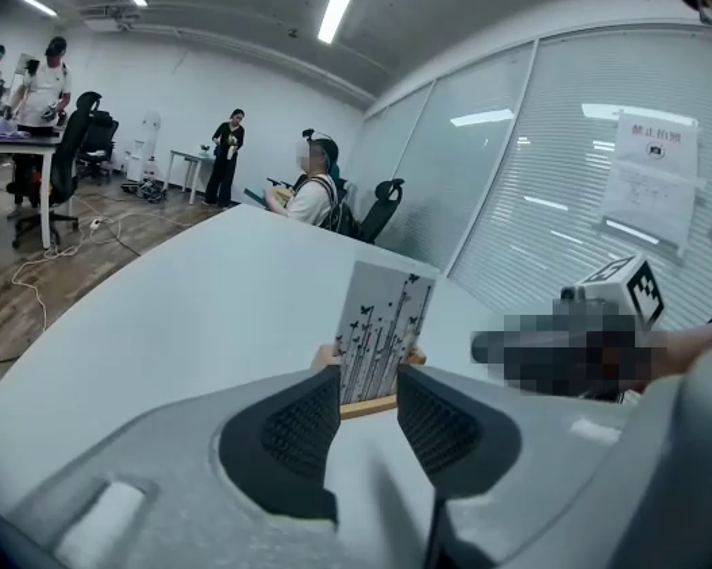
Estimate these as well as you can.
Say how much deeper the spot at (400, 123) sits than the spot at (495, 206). Roughly 1.12 meters.
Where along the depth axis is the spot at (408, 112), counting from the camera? Somewhere near 1.81 meters.
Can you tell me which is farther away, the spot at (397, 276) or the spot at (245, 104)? That would be the spot at (245, 104).
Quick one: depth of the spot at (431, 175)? 1.31 meters.
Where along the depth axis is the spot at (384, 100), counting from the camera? It's 2.59 meters away.
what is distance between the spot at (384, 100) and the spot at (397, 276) 3.90 meters or so.
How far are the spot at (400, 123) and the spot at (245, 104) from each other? I get 3.01 meters.
